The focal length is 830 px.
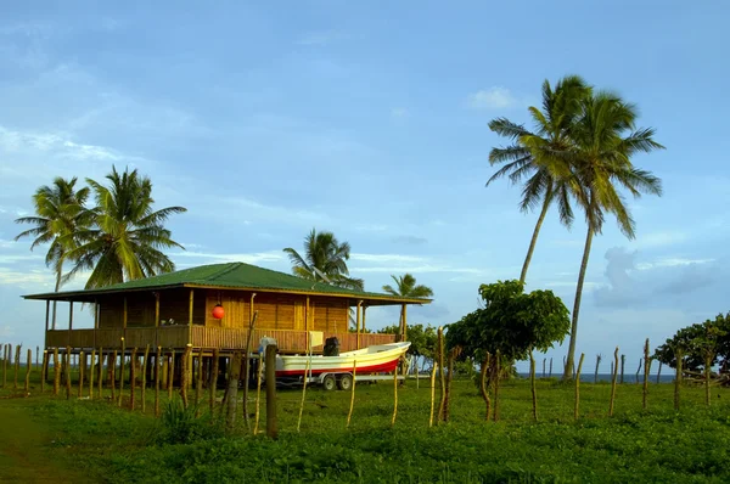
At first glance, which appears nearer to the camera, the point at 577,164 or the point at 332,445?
the point at 332,445

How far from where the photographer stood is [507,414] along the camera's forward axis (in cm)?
1983

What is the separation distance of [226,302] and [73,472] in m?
18.0

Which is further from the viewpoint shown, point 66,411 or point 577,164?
point 577,164

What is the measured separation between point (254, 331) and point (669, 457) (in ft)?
61.5

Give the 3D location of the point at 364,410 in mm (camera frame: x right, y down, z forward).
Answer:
(-15, 4244, 20844)

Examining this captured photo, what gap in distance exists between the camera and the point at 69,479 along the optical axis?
1153 cm

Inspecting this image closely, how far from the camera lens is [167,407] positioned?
14359 millimetres

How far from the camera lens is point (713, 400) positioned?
901 inches

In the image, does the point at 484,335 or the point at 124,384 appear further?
the point at 124,384

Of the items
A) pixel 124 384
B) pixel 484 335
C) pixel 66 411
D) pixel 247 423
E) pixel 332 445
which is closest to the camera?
pixel 332 445

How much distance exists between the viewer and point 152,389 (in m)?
28.2

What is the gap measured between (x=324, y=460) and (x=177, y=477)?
6.58ft

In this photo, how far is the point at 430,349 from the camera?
43.5 m

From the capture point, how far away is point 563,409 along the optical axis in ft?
69.5

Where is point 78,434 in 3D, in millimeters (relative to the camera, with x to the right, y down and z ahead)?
(-5480, 3689, 15828)

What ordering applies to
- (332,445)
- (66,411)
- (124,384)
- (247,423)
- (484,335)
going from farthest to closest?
(124,384)
(484,335)
(66,411)
(247,423)
(332,445)

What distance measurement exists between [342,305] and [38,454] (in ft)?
65.5

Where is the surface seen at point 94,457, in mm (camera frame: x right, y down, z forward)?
(-4291, 3423, 13117)

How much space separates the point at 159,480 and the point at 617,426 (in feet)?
26.4

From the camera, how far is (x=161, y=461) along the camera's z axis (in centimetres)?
1205

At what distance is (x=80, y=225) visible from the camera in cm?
4403

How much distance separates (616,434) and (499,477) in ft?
14.2
